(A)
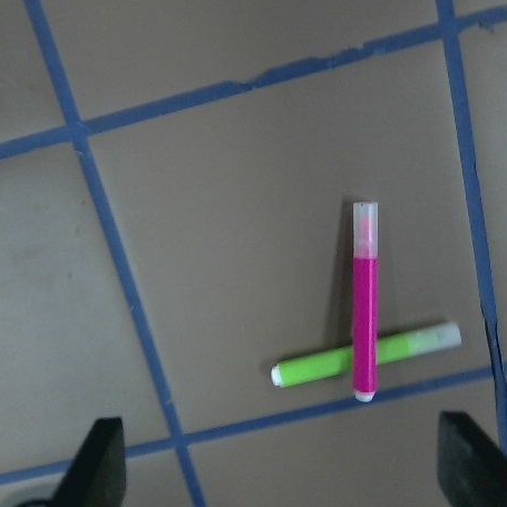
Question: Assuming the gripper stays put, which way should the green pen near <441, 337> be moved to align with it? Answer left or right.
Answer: left

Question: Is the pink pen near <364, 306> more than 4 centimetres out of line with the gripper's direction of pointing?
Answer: yes

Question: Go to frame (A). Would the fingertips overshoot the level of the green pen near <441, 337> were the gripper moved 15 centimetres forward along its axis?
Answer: no

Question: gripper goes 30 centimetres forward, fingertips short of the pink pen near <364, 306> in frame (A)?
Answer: no

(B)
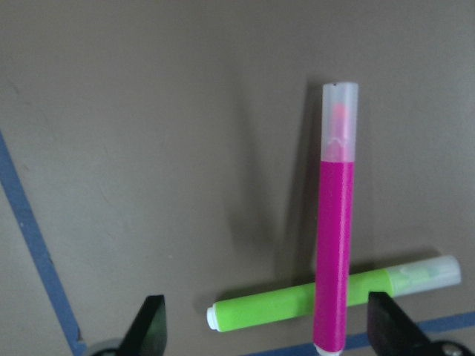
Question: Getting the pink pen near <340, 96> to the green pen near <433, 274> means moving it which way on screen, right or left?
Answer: right

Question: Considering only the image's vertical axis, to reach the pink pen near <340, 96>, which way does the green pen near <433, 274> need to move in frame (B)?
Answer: up

